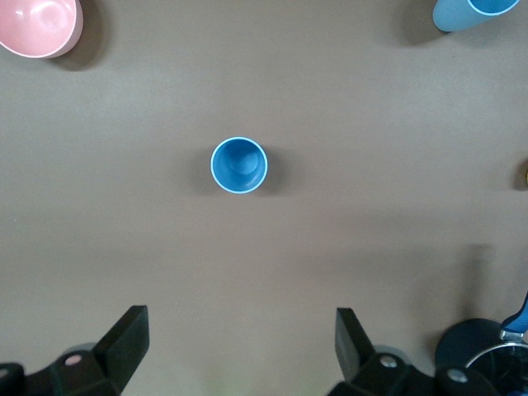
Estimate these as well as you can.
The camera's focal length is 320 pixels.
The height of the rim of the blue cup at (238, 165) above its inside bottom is 9.9 centimetres.
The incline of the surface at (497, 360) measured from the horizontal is 9°.
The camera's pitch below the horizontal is 79°.
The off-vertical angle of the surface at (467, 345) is 8°.
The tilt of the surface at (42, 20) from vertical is 83°.
